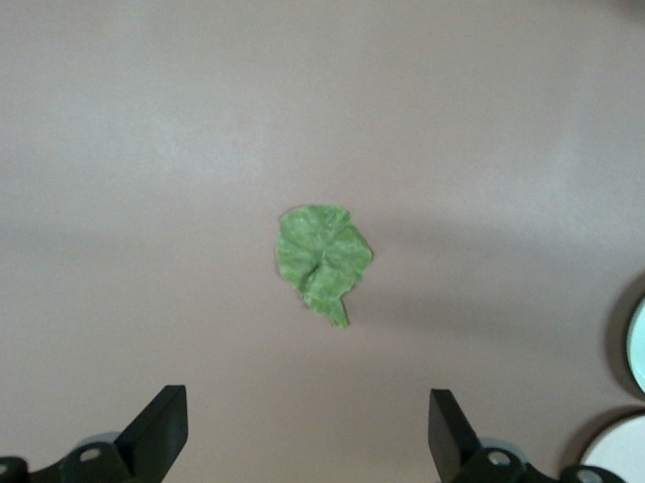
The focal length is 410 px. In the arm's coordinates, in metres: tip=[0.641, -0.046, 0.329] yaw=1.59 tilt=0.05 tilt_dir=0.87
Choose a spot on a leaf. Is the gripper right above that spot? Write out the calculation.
Leaf: pixel (323, 254)
Where the gripper would land: (315, 273)
Gap right in the picture ≈ 0.010 m
Gap up in the picture ≈ 0.022 m
Picture right, in the arm's axes = (cos(yaw), sin(yaw)) = (cos(1.59), sin(1.59)) = (-0.019, 1.000)
Picture up, in the arm's axes = (-sin(yaw), cos(yaw)) = (-1.000, -0.019)
Move = gap right * picture right + gap up * picture up = 0.010 * (-0.019, 1.000) + 0.022 * (-1.000, -0.019) = (-0.022, 0.010) m
Target = tip + move = (0.641, -0.046) + (-0.022, 0.010) = (0.619, -0.036) m
Length of the move = sqrt((-0.022)^2 + 0.010^2) = 0.024 m
Lined up (within 0.02 m)? 0.024 >= 0.02, so no
